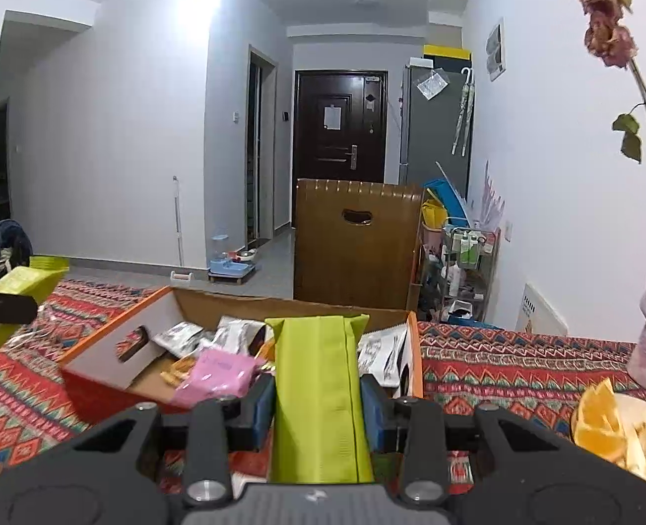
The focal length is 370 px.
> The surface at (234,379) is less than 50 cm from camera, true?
Yes.
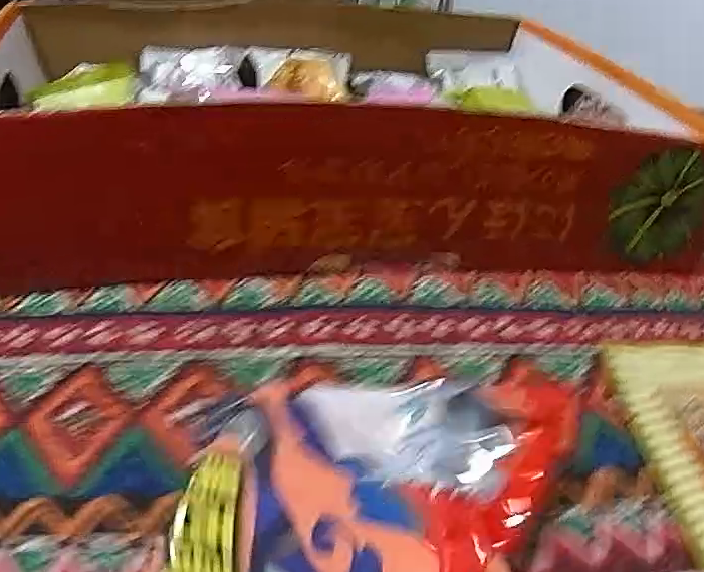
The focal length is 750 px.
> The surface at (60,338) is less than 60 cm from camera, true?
Yes.
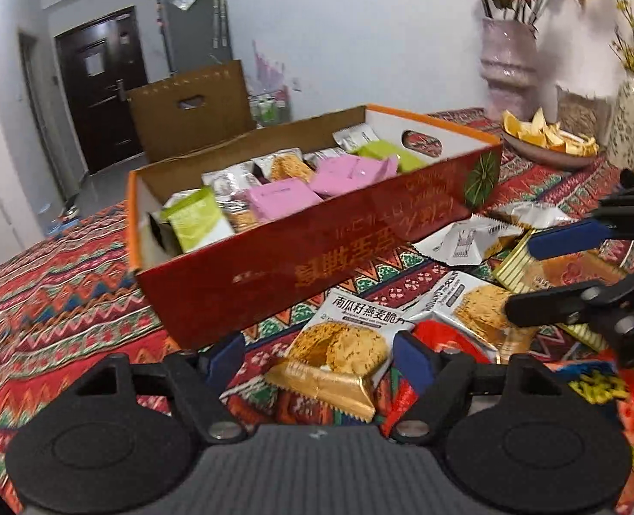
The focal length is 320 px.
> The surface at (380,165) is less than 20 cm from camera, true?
No.
